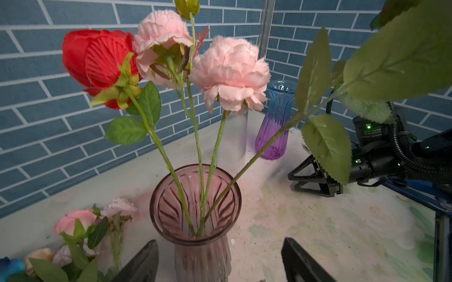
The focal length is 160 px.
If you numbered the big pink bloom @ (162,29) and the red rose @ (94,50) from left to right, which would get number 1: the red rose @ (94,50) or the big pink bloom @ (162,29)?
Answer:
the red rose
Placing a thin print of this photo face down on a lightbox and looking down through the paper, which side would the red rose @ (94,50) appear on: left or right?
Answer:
right
